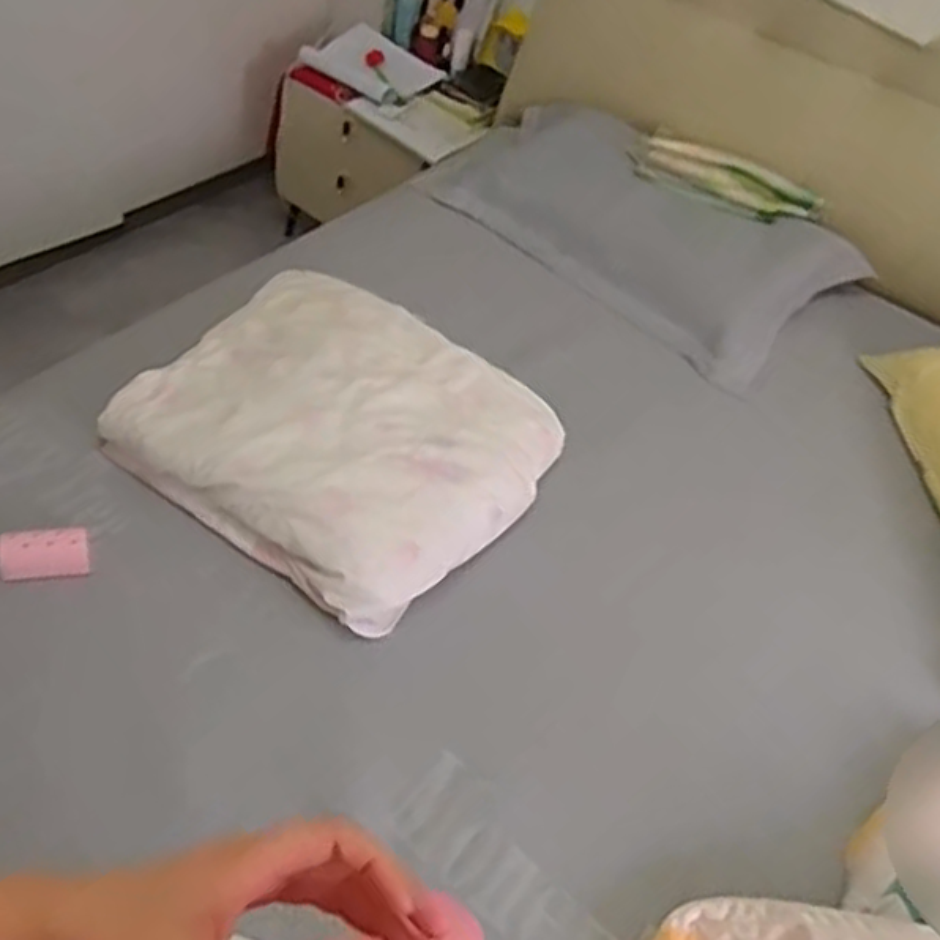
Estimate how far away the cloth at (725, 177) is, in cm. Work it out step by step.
Opposite edges: (634, 144), (821, 215)
Physical size ≈ 35.8 cm
Size in the image = sqrt((821 - 634)^2 + (215 - 144)^2) = 200 px
Focal length ≈ 940 px
Depth = focal length * physical size / size in the image = 940 * 35.8 / 200 = 168.3 cm
